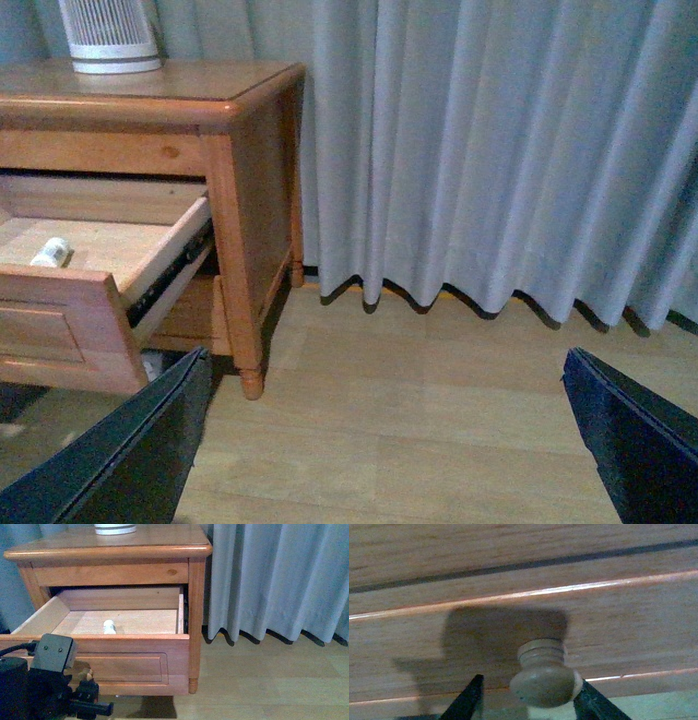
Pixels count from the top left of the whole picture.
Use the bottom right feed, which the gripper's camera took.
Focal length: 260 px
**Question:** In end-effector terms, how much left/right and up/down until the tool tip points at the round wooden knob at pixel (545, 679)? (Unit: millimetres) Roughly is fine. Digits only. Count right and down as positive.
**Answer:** (+4, -17)

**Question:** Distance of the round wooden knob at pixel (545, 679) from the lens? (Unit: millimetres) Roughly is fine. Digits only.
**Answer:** 79

